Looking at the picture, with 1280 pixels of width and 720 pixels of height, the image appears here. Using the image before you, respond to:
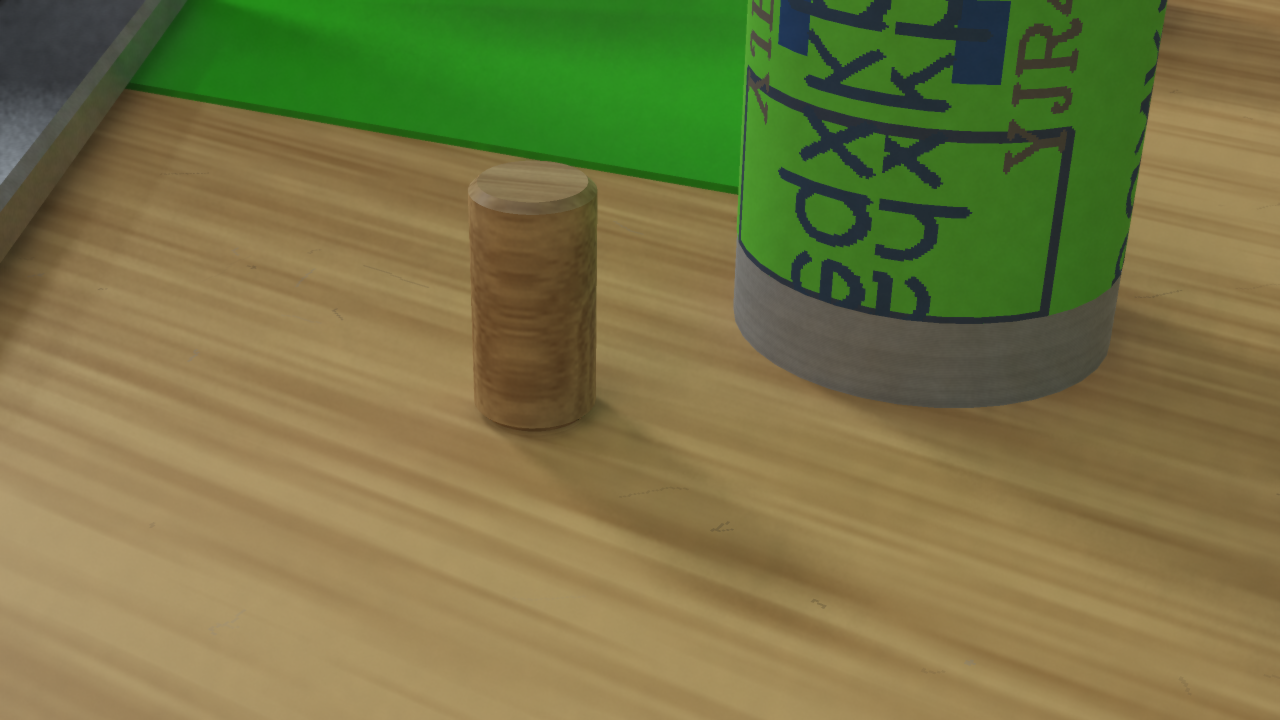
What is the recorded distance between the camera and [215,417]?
26.5 centimetres

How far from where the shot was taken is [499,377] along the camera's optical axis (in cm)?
25.8

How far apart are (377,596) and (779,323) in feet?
0.288

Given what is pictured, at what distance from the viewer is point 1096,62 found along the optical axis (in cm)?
25.0

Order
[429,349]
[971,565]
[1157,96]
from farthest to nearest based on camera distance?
1. [1157,96]
2. [429,349]
3. [971,565]

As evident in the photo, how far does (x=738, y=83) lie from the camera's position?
1.329 ft

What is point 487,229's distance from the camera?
0.814ft

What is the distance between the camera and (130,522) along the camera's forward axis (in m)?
0.239

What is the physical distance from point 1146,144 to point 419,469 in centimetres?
20.2

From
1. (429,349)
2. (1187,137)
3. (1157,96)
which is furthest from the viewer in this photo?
(1157,96)

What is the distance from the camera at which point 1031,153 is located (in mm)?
253

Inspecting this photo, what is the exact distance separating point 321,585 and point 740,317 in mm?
97

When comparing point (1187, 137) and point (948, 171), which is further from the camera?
point (1187, 137)

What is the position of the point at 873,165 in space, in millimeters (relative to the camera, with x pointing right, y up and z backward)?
(35, 29, -256)

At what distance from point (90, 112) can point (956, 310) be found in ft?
0.643

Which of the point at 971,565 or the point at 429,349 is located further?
the point at 429,349

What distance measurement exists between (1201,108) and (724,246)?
14.3 cm

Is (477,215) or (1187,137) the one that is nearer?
(477,215)

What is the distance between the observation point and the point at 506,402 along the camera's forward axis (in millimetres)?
260

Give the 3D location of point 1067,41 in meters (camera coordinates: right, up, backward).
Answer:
(0.061, 0.046, -0.246)

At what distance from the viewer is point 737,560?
23.3 centimetres

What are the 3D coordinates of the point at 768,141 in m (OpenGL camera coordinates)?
(0.020, 0.034, -0.270)
